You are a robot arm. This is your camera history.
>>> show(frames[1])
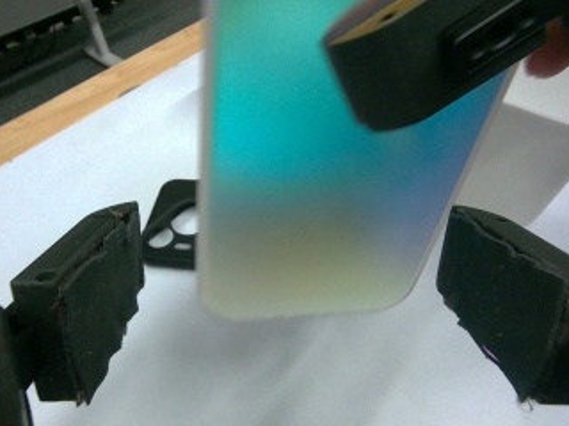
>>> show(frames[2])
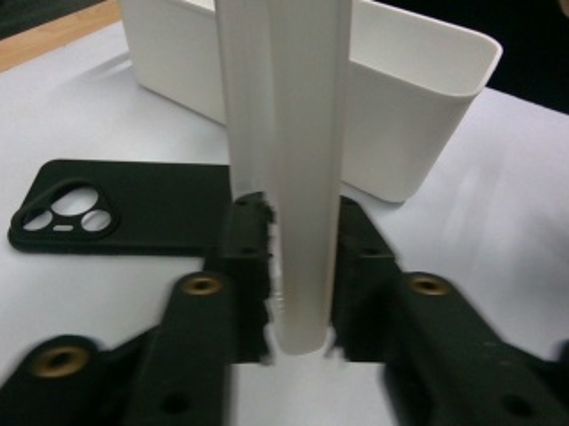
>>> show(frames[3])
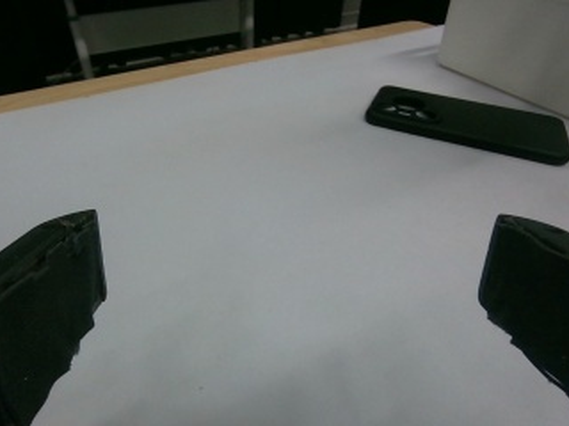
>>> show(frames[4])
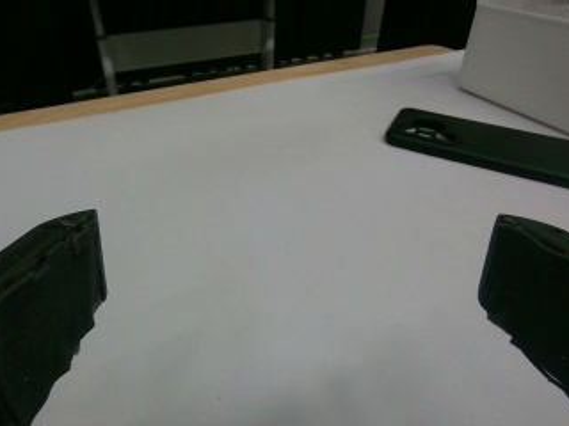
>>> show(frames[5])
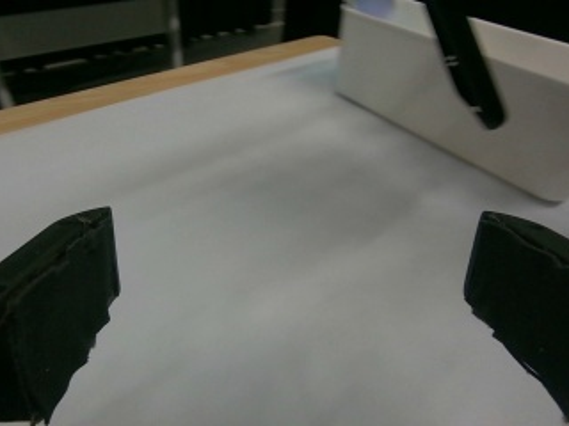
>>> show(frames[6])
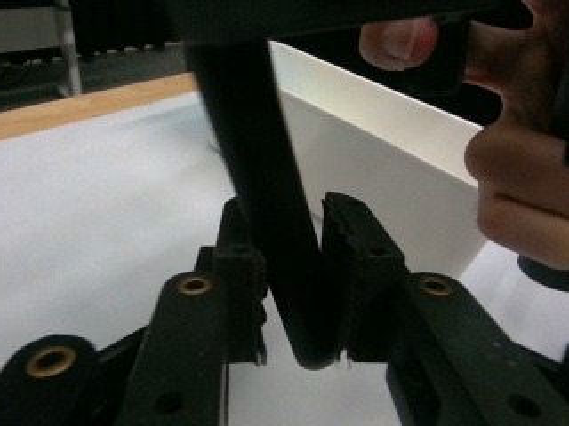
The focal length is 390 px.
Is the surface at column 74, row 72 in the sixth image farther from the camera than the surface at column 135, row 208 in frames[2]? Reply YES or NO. YES
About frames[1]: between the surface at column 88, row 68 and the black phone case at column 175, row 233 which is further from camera the surface at column 88, row 68
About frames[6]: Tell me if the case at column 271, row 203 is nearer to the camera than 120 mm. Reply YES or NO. YES
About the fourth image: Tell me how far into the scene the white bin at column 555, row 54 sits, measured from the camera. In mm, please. about 383 mm
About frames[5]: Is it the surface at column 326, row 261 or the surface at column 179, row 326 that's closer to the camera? the surface at column 179, row 326
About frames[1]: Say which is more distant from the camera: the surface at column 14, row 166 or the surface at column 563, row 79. the surface at column 14, row 166
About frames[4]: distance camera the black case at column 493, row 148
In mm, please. about 345 mm
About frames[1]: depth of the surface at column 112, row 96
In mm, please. about 426 mm
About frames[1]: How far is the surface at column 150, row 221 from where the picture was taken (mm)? about 272 mm
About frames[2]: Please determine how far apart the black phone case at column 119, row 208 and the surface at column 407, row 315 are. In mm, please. about 212 mm
